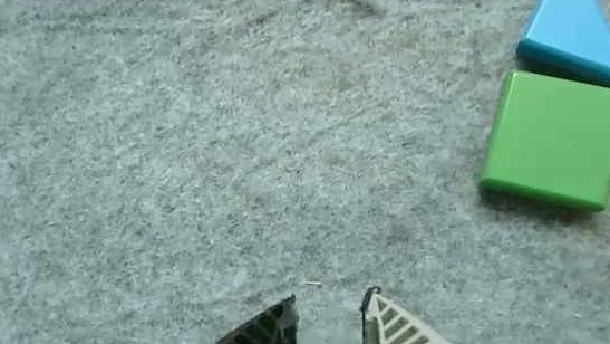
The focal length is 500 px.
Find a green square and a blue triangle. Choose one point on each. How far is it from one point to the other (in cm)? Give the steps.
Green square: at (557, 135), depth ≈ 14.4 cm
Blue triangle: at (569, 35), depth ≈ 14.7 cm
Offset across the image ≈ 3.0 cm
Depth offset = 14.7 - 14.4 = 0.3 cm
Total distance = sqrt(offset across the image^2 + depth offset^2) = sqrt(3.0^2 + 0.3^2) = 3.0 cm
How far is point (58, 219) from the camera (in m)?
0.176
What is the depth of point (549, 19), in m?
0.149
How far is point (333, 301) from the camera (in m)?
0.159
